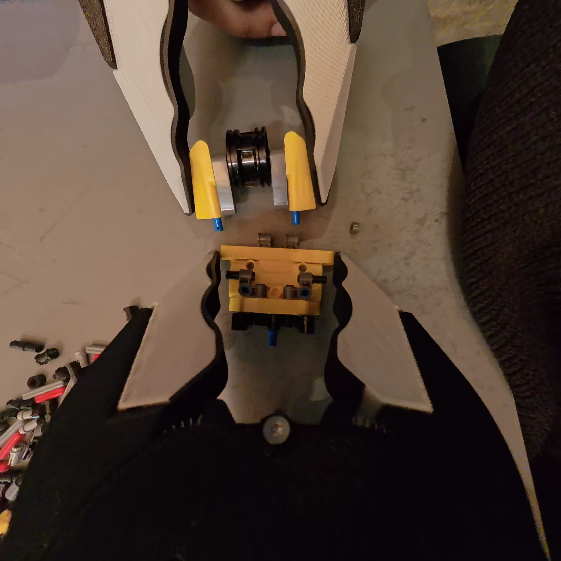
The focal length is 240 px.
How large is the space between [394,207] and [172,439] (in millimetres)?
168

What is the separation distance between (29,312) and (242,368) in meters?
0.14

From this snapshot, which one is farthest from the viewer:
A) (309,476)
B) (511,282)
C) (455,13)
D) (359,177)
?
(455,13)

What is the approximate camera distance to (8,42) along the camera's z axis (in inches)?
6.52

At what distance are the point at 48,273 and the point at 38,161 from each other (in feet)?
0.25

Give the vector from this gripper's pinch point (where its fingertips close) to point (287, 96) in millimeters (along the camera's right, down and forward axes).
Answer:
(5, -115, 12)

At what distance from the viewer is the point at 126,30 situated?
0.09 metres

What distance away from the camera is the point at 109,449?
5.2cm

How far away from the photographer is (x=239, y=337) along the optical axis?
0.481 ft

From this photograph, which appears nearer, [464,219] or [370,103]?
[464,219]

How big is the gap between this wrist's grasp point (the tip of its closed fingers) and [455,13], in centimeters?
157.7

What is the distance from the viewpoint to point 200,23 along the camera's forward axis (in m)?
0.17

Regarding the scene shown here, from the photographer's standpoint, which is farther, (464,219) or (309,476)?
(464,219)

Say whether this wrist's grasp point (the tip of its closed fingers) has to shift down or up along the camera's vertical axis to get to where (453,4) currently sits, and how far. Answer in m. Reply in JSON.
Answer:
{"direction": "up", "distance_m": 1.157}

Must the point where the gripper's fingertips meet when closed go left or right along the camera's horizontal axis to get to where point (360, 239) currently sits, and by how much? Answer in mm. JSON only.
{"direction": "right", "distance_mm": 52}

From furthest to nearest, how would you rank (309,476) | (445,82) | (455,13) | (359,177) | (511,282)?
(455,13) > (445,82) > (359,177) > (511,282) > (309,476)

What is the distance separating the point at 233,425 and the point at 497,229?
155 millimetres

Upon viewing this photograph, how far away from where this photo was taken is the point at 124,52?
0.09 metres

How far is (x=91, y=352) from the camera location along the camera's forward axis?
5.50 inches

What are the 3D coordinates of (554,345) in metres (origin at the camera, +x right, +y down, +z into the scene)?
(0.139, 0.033, 0.119)

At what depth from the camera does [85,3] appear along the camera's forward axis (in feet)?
0.28

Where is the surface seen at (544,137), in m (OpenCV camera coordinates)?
(0.122, -0.066, 0.109)

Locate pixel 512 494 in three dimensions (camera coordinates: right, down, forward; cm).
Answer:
(4.5, 4.2, 4.6)

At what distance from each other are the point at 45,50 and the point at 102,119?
0.223 feet

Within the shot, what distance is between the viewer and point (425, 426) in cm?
5.7

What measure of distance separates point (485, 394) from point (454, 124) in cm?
19.1

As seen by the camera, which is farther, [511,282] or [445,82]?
[445,82]
